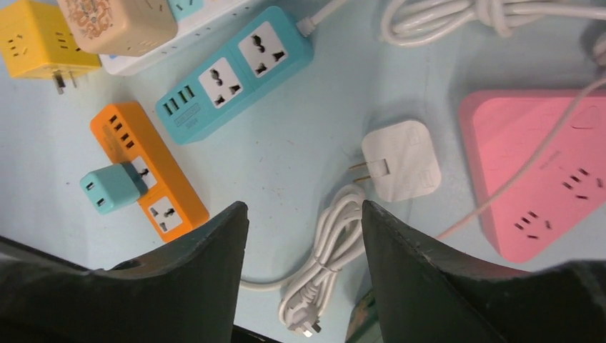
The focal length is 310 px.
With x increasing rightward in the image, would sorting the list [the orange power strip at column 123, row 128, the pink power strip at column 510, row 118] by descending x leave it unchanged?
no
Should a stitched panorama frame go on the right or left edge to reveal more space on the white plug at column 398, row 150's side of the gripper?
right
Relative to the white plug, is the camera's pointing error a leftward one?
yes
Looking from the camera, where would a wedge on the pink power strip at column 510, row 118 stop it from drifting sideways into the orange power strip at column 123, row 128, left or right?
left
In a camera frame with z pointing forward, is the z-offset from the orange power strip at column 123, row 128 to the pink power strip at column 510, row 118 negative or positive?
negative
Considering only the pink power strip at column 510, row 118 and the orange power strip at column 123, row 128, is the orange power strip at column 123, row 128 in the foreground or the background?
the background
